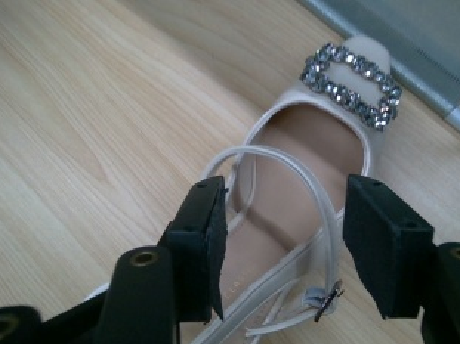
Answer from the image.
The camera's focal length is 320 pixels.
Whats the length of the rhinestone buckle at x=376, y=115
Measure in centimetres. ~5.7 cm
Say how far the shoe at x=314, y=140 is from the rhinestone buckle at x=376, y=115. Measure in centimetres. ~3.6 cm
